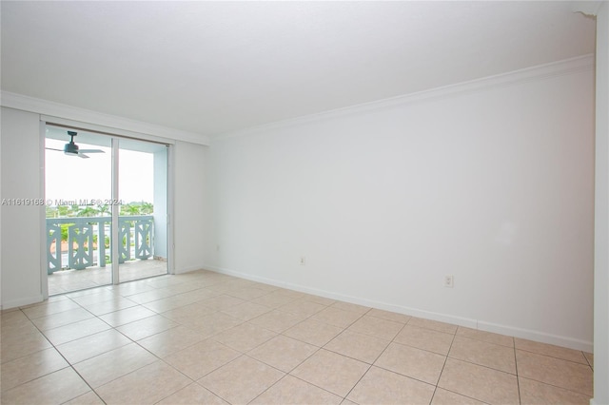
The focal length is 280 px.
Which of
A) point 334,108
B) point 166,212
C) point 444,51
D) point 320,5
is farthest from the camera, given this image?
point 166,212

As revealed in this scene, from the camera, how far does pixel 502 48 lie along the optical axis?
2.27 m

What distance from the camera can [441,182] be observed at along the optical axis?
3.08 metres

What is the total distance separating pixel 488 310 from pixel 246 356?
238cm

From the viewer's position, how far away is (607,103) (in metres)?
1.60

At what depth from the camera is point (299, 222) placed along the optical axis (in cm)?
420

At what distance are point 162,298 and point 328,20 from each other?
379cm

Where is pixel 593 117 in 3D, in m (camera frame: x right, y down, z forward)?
(2.46, -0.73, 2.42)

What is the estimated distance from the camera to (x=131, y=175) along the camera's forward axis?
4.74 m

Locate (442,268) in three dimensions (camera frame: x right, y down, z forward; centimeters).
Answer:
(149, 72, 308)

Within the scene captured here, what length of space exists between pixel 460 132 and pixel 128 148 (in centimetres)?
495

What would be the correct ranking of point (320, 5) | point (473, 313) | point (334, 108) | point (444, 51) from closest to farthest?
point (320, 5)
point (444, 51)
point (473, 313)
point (334, 108)

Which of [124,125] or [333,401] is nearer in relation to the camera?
[333,401]

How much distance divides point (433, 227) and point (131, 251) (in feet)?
18.3

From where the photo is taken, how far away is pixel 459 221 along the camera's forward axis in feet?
9.79

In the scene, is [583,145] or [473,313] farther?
[473,313]

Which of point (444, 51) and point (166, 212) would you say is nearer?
point (444, 51)

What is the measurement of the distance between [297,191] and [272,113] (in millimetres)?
1162

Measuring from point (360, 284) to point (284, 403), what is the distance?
6.58 feet

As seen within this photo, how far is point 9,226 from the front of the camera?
11.2ft

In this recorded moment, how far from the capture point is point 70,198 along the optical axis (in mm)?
4184

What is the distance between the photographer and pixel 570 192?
2490 millimetres

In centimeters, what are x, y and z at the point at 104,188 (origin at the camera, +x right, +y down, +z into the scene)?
(-314, -22, 444)
